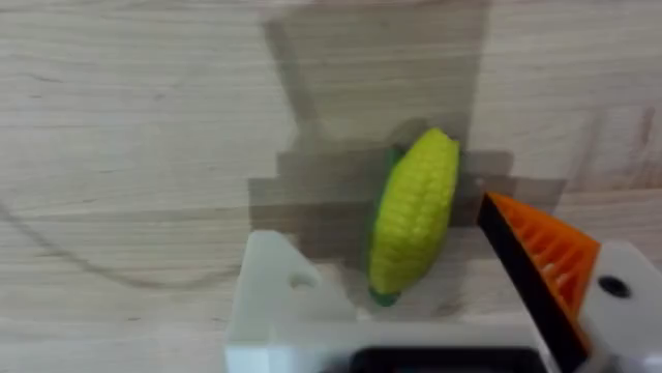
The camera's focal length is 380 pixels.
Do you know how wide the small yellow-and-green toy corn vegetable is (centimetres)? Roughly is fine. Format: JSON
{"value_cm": 3}
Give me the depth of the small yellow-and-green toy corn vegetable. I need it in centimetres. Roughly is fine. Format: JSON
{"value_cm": 16}
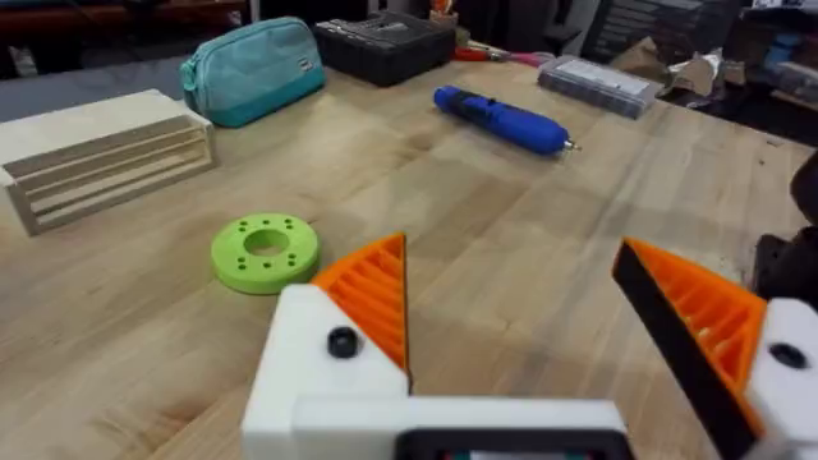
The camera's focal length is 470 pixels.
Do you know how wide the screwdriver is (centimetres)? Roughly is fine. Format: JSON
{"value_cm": 5}
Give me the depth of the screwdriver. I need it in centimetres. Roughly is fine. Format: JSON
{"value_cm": 63}
